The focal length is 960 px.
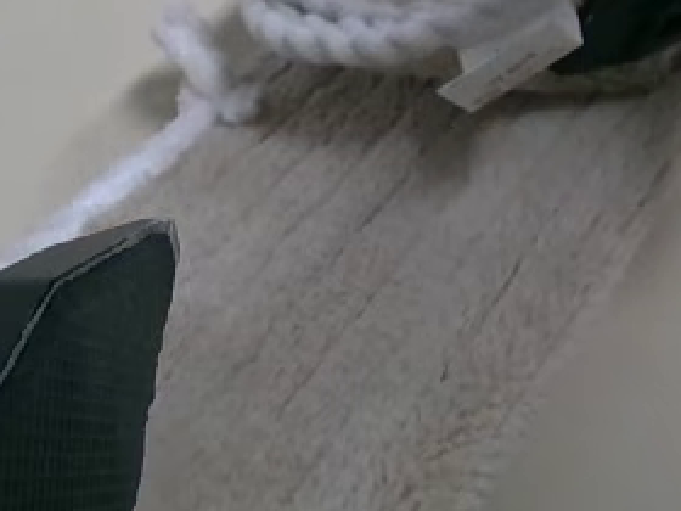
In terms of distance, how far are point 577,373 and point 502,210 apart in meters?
0.042

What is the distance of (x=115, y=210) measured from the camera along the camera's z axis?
0.215 meters

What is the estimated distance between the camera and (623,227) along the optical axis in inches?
7.42

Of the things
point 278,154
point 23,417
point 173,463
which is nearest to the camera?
point 23,417

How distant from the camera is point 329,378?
17.6 centimetres

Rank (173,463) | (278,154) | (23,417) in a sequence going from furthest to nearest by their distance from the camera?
1. (278,154)
2. (173,463)
3. (23,417)

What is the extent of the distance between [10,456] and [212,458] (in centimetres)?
10.4

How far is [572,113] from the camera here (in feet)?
0.696

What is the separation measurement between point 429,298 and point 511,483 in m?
0.041

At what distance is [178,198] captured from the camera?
0.216 meters

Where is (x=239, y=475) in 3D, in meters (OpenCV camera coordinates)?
(-0.017, 0.036, 0.166)

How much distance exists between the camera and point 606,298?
178 millimetres

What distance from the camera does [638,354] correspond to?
0.552 ft

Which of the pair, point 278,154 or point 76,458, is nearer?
point 76,458

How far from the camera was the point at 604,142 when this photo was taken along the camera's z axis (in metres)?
0.205

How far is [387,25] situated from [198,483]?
9.5 cm

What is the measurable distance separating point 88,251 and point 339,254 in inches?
4.33

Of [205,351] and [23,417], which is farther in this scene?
[205,351]

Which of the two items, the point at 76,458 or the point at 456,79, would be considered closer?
the point at 76,458

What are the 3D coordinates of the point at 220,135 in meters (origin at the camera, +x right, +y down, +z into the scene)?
(-0.028, -0.029, 0.229)

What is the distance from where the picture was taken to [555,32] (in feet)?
0.585

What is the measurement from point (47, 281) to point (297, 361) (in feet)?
0.341

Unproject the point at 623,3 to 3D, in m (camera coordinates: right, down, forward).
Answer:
(0.055, -0.049, 0.179)
